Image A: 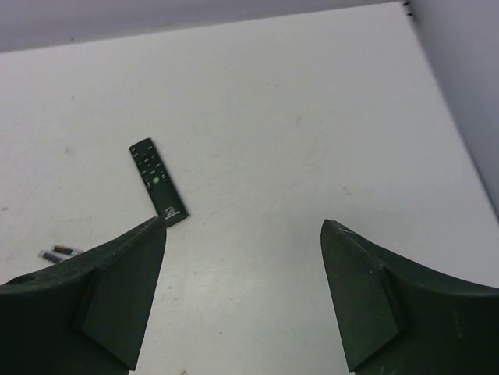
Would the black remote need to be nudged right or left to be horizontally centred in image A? Right.
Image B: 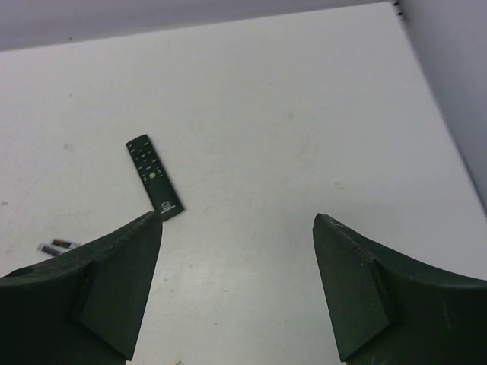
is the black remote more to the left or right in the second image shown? Left.
